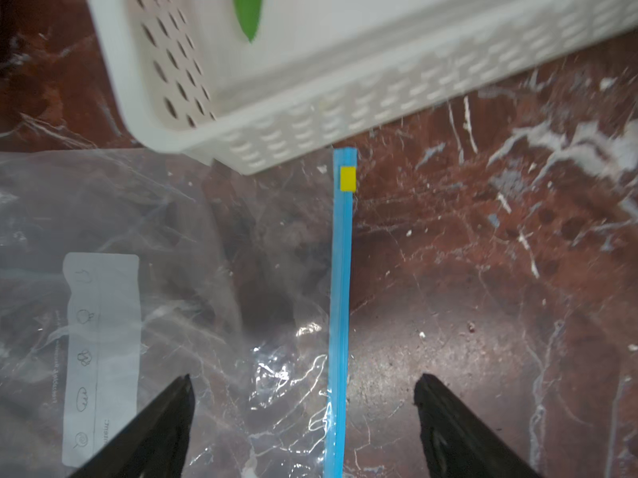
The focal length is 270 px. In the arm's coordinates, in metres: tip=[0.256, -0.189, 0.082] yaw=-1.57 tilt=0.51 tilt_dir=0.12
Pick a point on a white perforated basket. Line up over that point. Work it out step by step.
White perforated basket: at (331, 82)
Where the gripper would land: (313, 326)
Offset right in the picture ~ 0.010 m
Offset up in the picture ~ 0.098 m
Picture right, in the arm's axes = (cos(yaw), sin(yaw)) = (cos(-1.57), sin(-1.57)) = (0.001, -1.000)
Picture up, in the arm's axes = (-sin(yaw), cos(yaw)) = (1.000, 0.001)
Move = offset right * picture right + offset up * picture up = 0.010 * (0.001, -1.000) + 0.098 * (1.000, 0.001) = (0.098, -0.010) m
Goal = tip + move = (0.256, -0.189) + (0.098, -0.010) = (0.354, -0.199) m
Distance to move = sqrt(0.098**2 + (-0.010)**2) = 0.099 m
Lined up before moving (within 0.02 m)? 0.099 >= 0.02, so no
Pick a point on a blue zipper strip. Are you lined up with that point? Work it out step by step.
Blue zipper strip: at (344, 156)
Where the gripper would land: (313, 326)
Offset right in the picture ~ 0.021 m
Offset up in the picture ~ 0.099 m
Picture right, in the arm's axes = (cos(yaw), sin(yaw)) = (cos(-1.57), sin(-1.57)) = (0.001, -1.000)
Picture up, in the arm's axes = (-sin(yaw), cos(yaw)) = (1.000, 0.001)
Move = offset right * picture right + offset up * picture up = 0.021 * (0.001, -1.000) + 0.099 * (1.000, 0.001) = (0.099, -0.021) m
Goal = tip + move = (0.256, -0.189) + (0.099, -0.021) = (0.355, -0.210) m
Distance to move = sqrt(0.099**2 + (-0.021)**2) = 0.101 m
Lined up (within 0.02 m)? 0.101 >= 0.02, so no
